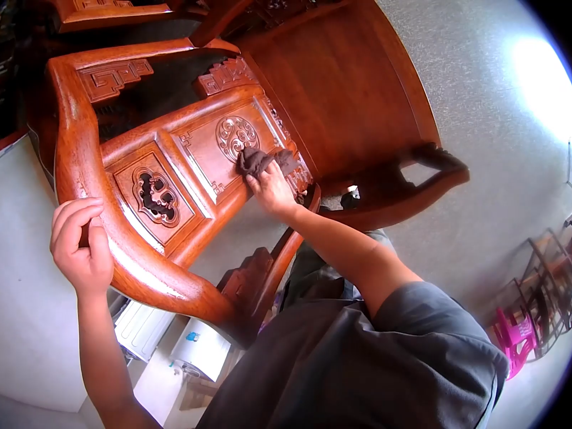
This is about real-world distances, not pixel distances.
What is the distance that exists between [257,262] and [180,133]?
0.321 m

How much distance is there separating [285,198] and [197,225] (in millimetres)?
200

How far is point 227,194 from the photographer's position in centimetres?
46.4

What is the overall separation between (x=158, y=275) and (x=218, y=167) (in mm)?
265

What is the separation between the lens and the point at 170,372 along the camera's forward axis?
1655 millimetres

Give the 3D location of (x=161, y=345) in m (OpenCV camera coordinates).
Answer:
(-1.254, 1.372, 1.730)

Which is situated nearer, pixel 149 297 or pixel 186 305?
pixel 149 297

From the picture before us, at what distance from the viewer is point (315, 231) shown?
1.396 feet

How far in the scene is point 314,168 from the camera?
794mm

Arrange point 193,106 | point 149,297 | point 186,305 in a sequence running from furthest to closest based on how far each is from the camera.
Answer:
point 193,106 → point 186,305 → point 149,297

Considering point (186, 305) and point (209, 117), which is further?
point (209, 117)

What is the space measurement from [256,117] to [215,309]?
491mm

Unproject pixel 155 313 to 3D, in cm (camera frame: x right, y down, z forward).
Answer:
(-125.3, 97.7, 172.7)

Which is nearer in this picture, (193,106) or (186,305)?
(186,305)

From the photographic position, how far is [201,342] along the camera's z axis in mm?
1575

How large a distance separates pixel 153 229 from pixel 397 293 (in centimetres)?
36.0

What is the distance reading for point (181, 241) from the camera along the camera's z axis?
34.3 centimetres

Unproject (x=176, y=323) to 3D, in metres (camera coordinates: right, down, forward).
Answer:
(-1.111, 1.140, 1.889)

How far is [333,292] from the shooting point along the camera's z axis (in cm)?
43.1

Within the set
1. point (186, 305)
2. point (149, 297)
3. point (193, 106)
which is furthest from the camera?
point (193, 106)

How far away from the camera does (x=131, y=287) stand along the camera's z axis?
23.9cm

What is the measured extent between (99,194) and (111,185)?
34mm

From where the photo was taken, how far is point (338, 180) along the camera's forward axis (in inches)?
30.75
